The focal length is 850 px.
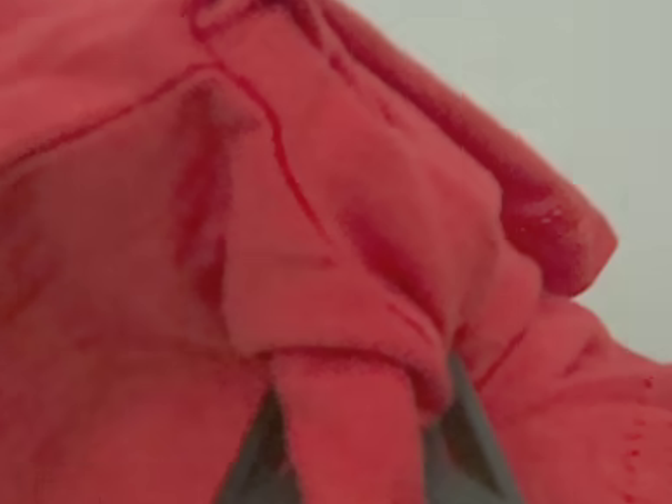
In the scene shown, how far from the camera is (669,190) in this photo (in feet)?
1.206

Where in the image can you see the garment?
(21, 381)

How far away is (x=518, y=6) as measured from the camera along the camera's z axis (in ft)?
1.189

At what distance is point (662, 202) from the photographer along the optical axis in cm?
36.8

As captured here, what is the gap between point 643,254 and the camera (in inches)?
14.62

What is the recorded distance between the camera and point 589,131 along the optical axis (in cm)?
36.6
